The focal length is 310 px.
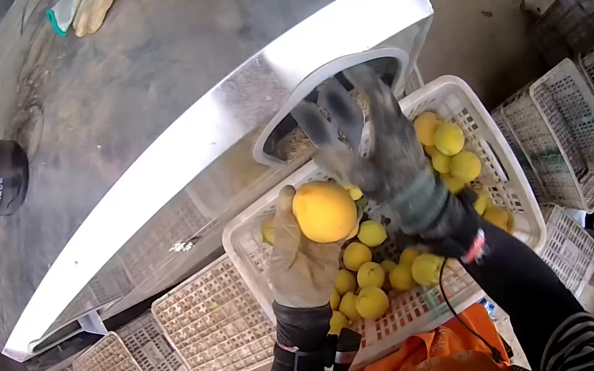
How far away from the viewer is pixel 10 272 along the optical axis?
0.280 m

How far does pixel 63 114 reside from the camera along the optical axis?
25.7cm

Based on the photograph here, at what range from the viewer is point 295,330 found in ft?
1.066

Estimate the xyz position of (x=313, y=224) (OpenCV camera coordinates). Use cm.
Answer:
(1.8, 4.3, 33.3)

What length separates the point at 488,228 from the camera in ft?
0.882

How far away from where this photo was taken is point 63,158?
25.3 cm

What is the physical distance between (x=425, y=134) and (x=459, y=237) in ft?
1.262

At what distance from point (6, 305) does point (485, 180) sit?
941 millimetres

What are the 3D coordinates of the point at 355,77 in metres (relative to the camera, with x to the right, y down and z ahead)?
(0.088, -0.163, 0.429)

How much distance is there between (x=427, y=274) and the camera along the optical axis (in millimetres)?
574

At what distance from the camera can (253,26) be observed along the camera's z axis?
215 mm

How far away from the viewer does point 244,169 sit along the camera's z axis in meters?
0.708

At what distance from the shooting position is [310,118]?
43.5cm

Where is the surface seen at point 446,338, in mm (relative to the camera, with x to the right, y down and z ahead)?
(269, 256, 439)
